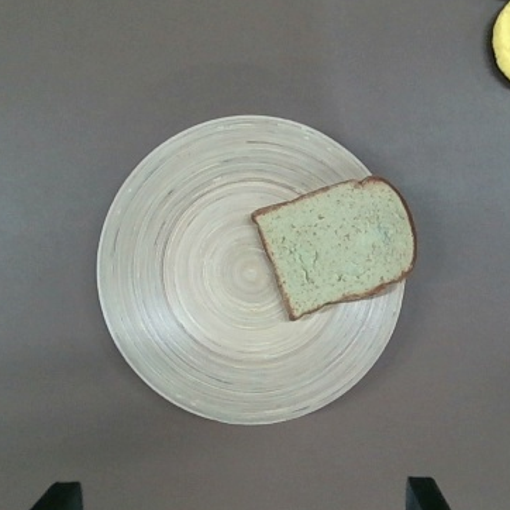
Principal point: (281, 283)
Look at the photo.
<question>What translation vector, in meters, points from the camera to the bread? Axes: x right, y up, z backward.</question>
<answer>[0.054, 0.039, -0.519]</answer>
